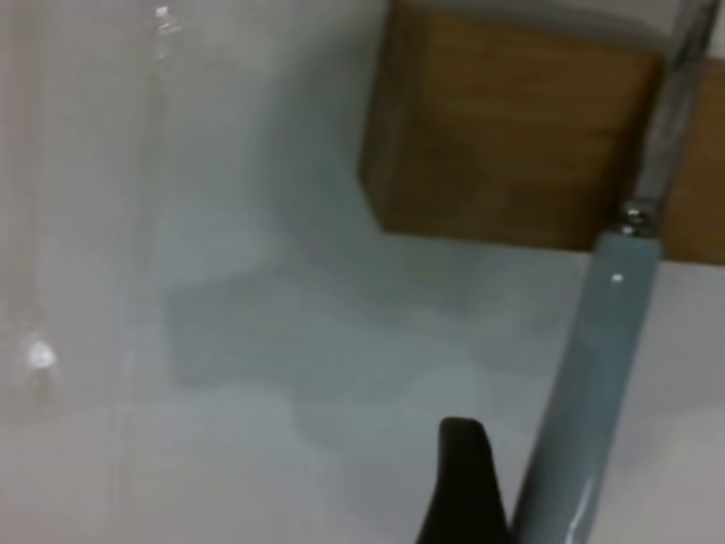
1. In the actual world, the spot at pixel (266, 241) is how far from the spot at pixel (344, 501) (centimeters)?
7.3
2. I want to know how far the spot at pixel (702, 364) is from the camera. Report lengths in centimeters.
17.3
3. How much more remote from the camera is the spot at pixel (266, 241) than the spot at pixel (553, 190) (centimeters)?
2.9
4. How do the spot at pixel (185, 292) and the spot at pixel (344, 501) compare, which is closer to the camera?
spot at pixel (185, 292)
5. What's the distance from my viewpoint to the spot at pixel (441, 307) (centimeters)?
15.4
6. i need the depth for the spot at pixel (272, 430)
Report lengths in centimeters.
16.1
